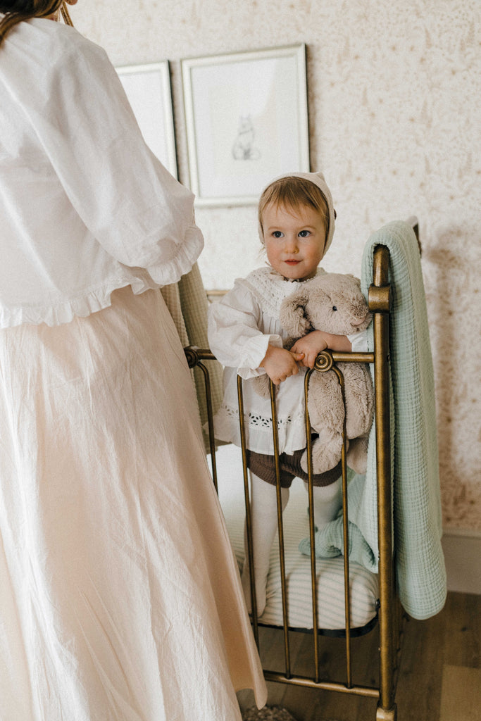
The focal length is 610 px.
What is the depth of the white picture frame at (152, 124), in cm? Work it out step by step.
Endpoints: (162, 61), (177, 180)
True span ≈ 35.5 cm
Span in the image = √((177 − 162)² + (180 − 61)²) = 120 px
Distance from the camera = focal length × true span / span in the image = 610 × 35.5 / 120 = 180.5 cm
